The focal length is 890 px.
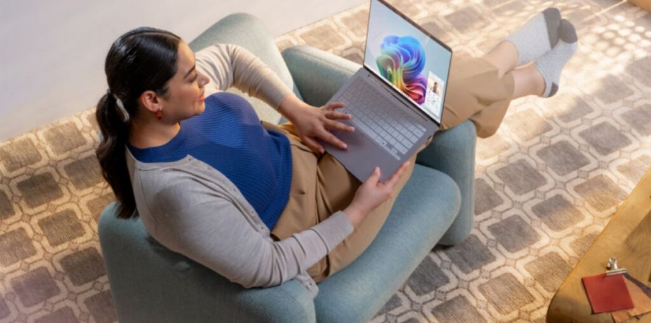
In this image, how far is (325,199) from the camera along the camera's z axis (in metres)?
2.24

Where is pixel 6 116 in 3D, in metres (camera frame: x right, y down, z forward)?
(-1.08, -0.15, 3.02)

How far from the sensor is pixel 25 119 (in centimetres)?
308

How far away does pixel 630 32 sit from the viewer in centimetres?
346

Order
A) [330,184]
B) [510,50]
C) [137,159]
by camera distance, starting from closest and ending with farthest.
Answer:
1. [137,159]
2. [330,184]
3. [510,50]

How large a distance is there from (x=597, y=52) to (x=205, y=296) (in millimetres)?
2003

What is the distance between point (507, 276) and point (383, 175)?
67 cm

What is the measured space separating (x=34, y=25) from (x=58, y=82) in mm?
257

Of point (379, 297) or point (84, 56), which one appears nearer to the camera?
point (379, 297)

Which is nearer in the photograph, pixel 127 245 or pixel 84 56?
pixel 127 245

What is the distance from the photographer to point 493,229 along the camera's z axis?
9.20ft

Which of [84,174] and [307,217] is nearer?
[307,217]

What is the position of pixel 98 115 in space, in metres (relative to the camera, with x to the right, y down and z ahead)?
(-0.48, -0.10, 1.89)

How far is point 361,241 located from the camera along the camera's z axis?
2.21m

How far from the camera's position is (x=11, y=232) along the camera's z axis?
2832 mm

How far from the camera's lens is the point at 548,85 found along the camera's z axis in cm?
281

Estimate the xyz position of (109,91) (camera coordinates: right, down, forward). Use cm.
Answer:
(-45, -15, 186)

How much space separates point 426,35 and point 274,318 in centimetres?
75

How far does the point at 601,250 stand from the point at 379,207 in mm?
558

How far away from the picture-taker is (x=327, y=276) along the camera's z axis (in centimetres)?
220

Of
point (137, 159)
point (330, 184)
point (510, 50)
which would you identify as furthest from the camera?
point (510, 50)

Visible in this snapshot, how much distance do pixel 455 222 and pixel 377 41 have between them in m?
0.67

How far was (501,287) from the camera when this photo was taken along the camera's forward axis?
2.64m
